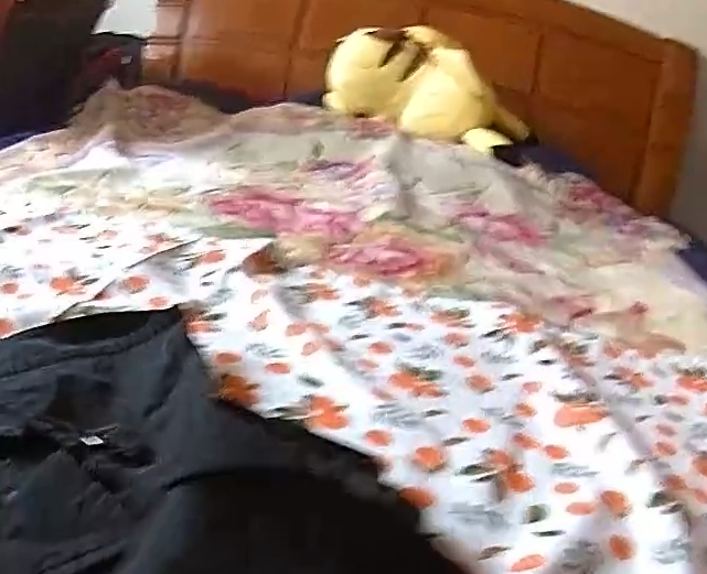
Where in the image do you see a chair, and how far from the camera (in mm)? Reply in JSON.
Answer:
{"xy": [43, 51], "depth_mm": 1239}

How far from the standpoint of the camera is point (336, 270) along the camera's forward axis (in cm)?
77.3

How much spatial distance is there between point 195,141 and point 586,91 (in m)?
0.948

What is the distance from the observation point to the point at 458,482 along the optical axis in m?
0.427

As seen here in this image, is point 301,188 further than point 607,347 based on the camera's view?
Yes

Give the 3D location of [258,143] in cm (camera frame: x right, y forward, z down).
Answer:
(-18.0, 134.2, -28.8)

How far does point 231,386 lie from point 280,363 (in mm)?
54

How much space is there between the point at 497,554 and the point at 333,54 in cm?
151.5

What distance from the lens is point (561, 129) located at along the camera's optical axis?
1.642 meters

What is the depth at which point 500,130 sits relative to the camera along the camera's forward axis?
153.7 centimetres

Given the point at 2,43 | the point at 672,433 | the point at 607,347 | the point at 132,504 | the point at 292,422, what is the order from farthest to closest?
the point at 2,43, the point at 607,347, the point at 672,433, the point at 292,422, the point at 132,504

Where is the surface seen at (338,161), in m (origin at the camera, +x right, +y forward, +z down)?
(-0.027, 1.305, -0.241)

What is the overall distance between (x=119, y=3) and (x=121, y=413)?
174.9 centimetres

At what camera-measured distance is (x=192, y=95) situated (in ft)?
5.527

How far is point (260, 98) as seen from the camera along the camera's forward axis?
1.710m

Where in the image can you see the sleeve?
[308,569]

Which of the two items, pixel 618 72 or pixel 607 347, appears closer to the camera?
pixel 607 347

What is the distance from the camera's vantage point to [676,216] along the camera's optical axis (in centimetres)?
173.5

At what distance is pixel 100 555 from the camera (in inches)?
11.83
